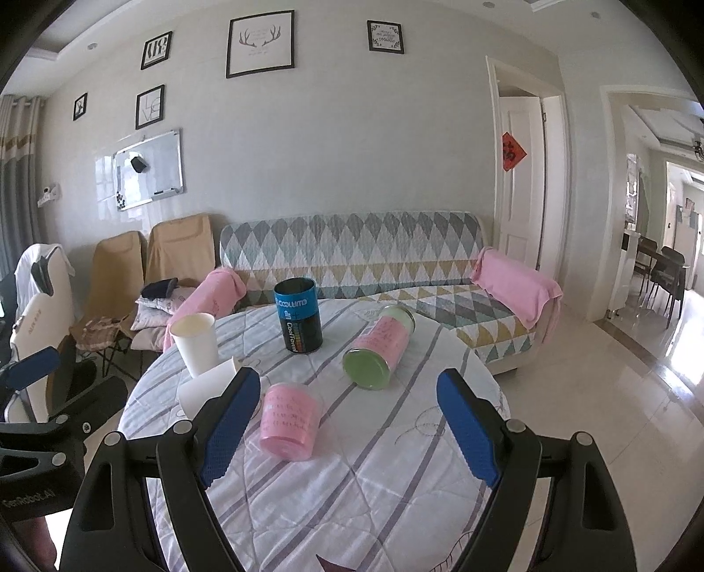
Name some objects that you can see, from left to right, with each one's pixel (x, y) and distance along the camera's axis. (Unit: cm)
whiteboard: [163, 178], 129.9 cm
tan folding chair: [183, 249], 141.4 cm
white paper cup: [192, 394], 26.9 cm
white paper cup: [194, 335], 32.3 cm
pink towel: [221, 289], 117.9 cm
pink cup: [291, 416], 24.5 cm
blue and black canister: [296, 298], 38.3 cm
patterned sofa: [423, 262], 151.0 cm
red paper decoration: [513, 153], 198.4 cm
white door: [520, 222], 220.9 cm
pink towel: [525, 291], 112.8 cm

